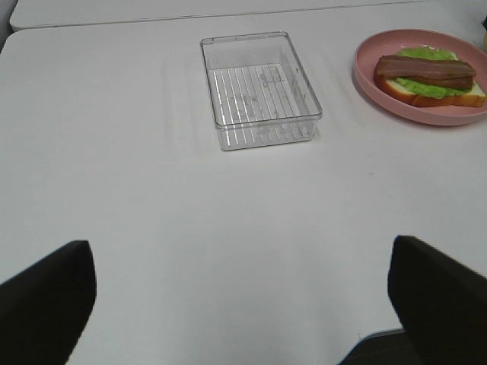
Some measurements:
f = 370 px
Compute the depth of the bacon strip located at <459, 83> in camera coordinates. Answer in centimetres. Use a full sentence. The z-distance from the camera to the bacon strip located at <459, 83> is 51.5 cm.
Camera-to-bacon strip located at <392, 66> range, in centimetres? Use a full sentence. The depth of the bacon strip located at <392, 66> is 54.1 cm.
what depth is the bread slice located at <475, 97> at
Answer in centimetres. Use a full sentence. In this image, the depth of the bread slice located at <475, 97> is roughly 51.7 cm.
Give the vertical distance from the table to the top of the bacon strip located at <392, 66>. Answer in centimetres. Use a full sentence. The top of the bacon strip located at <392, 66> is 4.9 cm above the table.
